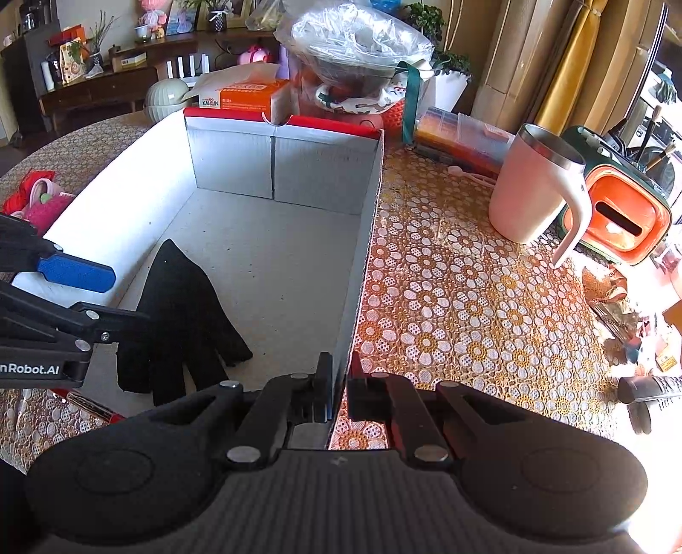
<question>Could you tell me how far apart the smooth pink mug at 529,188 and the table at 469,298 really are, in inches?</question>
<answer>5.7</answer>
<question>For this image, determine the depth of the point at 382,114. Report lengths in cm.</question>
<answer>38.3</answer>
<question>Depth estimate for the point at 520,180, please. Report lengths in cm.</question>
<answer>29.8</answer>
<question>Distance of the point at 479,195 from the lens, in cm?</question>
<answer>39.9</answer>
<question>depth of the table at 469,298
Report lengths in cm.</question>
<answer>28.7</answer>
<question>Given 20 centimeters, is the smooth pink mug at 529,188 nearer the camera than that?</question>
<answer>no</answer>
